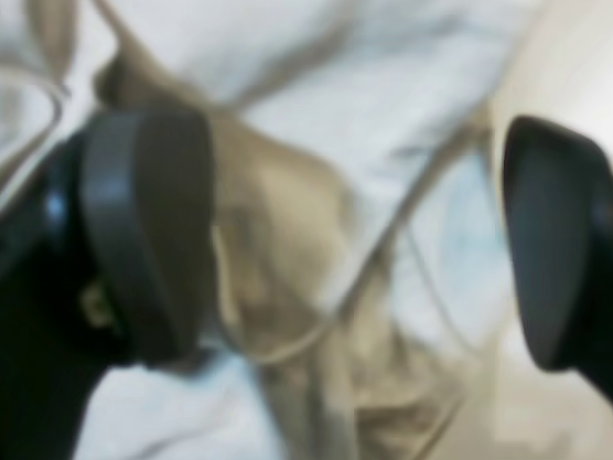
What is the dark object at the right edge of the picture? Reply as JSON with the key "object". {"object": "gripper finger"}
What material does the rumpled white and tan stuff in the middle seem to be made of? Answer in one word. Fabric
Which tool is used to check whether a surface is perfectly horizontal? A spirit level
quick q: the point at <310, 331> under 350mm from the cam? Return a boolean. True
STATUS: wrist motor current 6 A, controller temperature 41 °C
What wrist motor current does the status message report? The wrist motor current is 6 A.
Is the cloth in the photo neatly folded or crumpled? The cloth is crumpled.
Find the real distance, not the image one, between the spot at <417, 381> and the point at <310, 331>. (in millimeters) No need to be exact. ~34mm.
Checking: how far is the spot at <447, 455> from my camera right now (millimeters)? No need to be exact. ~171mm.
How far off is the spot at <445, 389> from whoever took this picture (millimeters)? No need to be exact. ~158mm.
